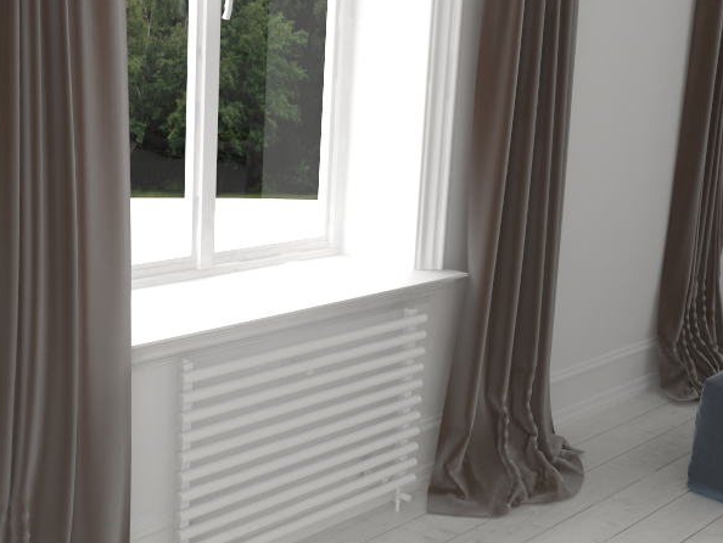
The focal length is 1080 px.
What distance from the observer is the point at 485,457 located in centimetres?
331

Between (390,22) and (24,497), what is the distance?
174 centimetres

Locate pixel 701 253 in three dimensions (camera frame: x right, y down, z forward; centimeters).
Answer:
(135, -7, 446)

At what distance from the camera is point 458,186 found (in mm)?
3232

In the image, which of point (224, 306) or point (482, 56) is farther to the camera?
point (482, 56)

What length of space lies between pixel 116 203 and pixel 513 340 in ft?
5.05

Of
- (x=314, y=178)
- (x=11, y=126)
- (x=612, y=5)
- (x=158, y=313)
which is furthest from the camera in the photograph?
(x=612, y=5)

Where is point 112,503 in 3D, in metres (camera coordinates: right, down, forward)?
(-0.52, 0.48, 2.21)

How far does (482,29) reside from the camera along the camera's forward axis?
120 inches

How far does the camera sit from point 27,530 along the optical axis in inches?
82.5

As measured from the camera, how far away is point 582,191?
3.80 m

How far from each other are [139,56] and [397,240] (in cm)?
96

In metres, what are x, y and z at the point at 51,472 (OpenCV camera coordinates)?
(-0.62, 0.40, 2.12)

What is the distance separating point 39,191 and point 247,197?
1.15 m

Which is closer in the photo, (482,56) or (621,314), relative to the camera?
(482,56)

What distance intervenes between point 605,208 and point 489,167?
38.3 inches

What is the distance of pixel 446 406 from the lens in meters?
3.26

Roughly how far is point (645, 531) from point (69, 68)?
2.11 metres

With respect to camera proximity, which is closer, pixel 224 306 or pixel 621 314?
pixel 224 306

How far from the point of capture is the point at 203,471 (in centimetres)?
247

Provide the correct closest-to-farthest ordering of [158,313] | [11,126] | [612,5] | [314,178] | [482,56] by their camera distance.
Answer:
[11,126], [158,313], [482,56], [314,178], [612,5]

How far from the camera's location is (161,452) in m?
2.51

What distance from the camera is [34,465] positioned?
211cm
